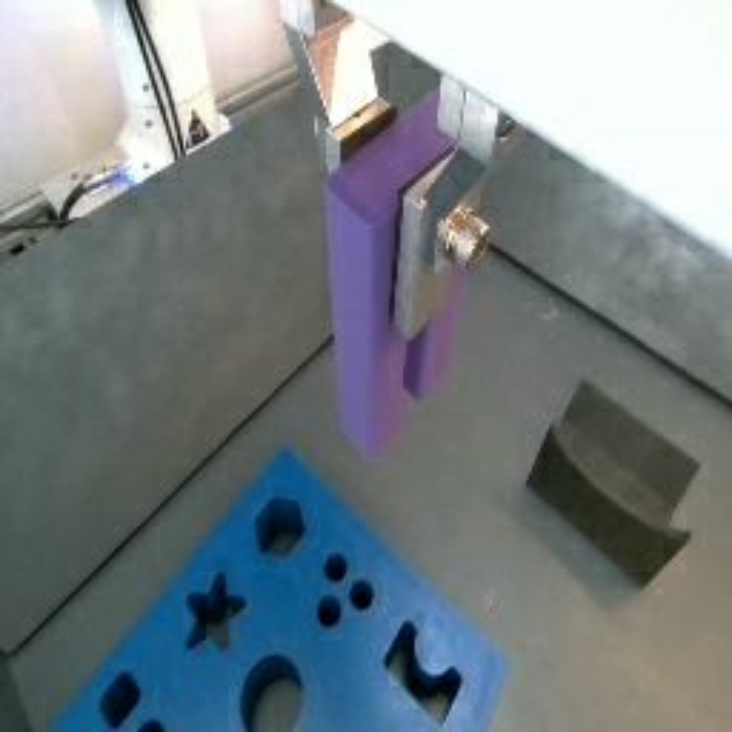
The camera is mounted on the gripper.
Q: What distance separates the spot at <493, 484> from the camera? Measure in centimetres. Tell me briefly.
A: About 45.3 centimeters.
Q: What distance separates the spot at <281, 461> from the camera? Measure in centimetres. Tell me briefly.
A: About 40.6 centimeters.
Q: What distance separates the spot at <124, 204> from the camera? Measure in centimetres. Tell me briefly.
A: About 41.7 centimeters.
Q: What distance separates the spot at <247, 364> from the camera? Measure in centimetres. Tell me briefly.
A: About 48.6 centimeters.
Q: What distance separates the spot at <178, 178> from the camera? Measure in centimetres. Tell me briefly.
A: About 44.7 centimeters.
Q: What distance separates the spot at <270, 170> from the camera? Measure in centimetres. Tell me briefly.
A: About 50.3 centimeters.
